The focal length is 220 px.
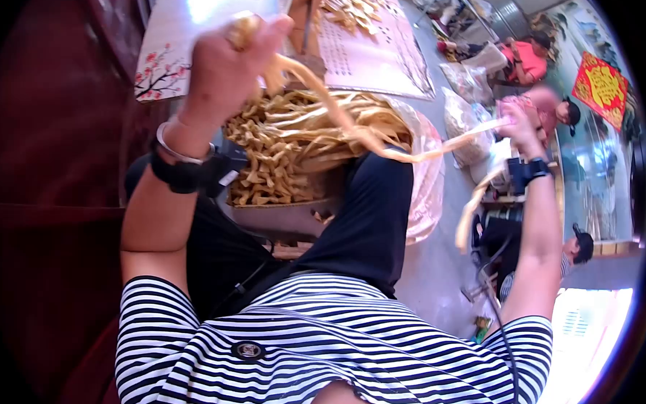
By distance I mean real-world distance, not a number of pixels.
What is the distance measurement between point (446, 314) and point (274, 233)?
4.041 ft

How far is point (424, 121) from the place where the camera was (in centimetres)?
53.1

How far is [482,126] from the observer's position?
15.14 inches

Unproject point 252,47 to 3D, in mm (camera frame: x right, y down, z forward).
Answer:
(-52, -117, 133)

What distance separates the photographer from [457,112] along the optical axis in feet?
3.822

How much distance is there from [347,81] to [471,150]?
3.915 feet

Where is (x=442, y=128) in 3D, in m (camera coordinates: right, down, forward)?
(0.788, -0.461, 1.242)

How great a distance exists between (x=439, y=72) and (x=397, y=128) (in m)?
1.339

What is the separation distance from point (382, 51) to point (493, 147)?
127.1cm

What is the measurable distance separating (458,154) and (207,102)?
1460 millimetres

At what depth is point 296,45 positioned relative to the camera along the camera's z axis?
28.1cm

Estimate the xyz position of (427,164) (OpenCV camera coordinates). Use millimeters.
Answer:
(276, -96, 534)

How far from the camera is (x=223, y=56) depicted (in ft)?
0.416

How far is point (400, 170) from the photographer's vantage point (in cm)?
42.1

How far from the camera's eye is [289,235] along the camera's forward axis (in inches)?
31.13

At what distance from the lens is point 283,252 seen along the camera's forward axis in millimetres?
492

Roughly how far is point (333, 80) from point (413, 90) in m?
0.200

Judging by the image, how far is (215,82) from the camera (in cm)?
13.7
